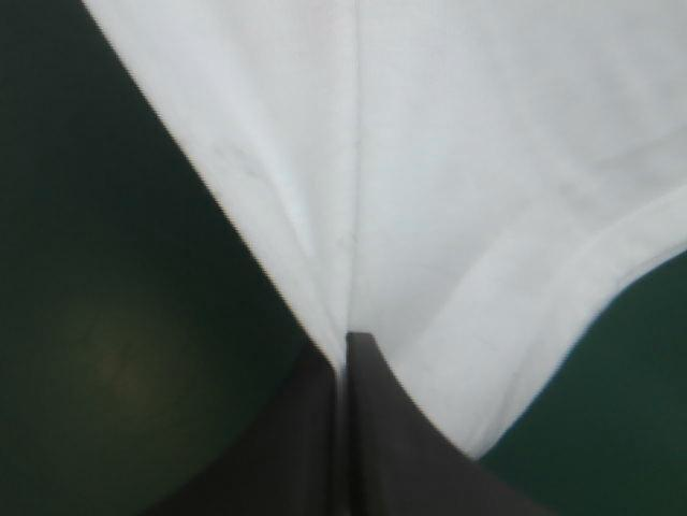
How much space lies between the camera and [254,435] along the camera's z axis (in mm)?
77

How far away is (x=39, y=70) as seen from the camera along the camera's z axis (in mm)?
181

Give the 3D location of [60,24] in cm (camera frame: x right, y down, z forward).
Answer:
(-9.3, -6.9, 18.0)

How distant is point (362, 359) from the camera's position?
0.10m

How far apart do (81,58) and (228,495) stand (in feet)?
0.55

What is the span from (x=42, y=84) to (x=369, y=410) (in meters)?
0.16

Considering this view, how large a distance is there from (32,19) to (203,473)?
17.2 cm

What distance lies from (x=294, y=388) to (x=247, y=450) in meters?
0.02

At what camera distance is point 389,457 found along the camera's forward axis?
0.07m

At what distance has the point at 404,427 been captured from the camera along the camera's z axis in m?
0.08

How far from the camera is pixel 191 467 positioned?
203 mm

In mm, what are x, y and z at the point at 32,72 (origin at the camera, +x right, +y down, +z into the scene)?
(-103, -54, 181)

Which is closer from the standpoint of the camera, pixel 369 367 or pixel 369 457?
pixel 369 457

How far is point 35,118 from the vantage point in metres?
0.18

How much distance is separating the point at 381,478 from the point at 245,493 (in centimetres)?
1.6

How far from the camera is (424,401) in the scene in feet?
0.59

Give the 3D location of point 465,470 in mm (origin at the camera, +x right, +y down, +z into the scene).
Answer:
(16, 30, 68)

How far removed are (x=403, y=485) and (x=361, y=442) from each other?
1.6 centimetres

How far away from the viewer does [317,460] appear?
73mm
